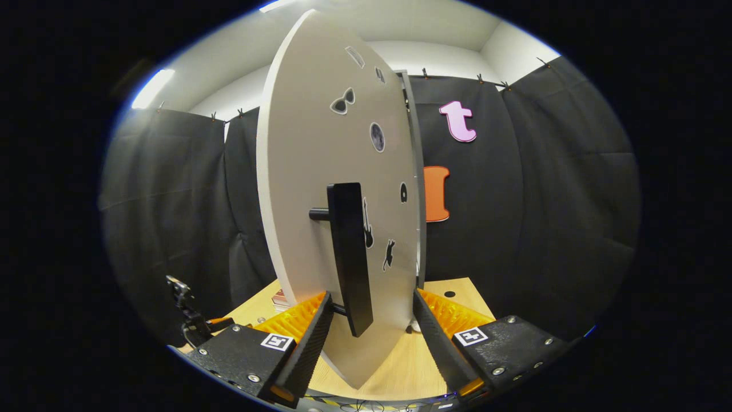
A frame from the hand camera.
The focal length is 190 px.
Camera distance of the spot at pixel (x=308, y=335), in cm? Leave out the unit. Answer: 8.1
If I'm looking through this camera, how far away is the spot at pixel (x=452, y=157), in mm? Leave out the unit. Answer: 885
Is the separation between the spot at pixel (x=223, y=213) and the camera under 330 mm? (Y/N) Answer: N
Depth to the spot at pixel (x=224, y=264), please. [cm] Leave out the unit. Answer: 57.8
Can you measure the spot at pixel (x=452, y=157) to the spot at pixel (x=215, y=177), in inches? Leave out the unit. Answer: 49.4
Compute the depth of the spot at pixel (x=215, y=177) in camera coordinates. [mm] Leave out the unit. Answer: 677
